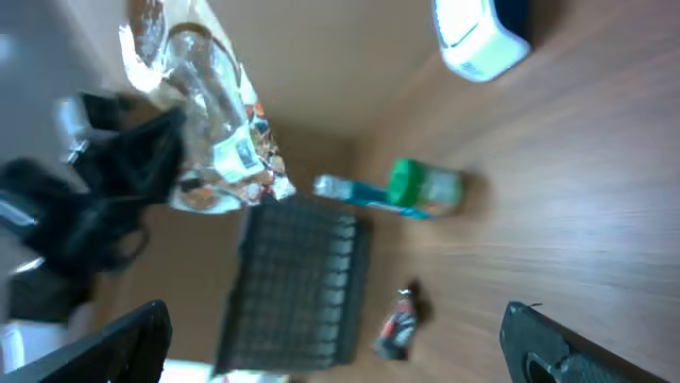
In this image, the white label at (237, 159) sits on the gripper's left.
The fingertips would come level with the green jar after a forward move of 13.1 inches.
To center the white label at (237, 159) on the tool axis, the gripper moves 3.4 inches to the left and 1.1 inches down.
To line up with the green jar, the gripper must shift right.
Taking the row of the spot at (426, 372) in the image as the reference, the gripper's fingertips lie above it.
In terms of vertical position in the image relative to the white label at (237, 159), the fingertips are further down.
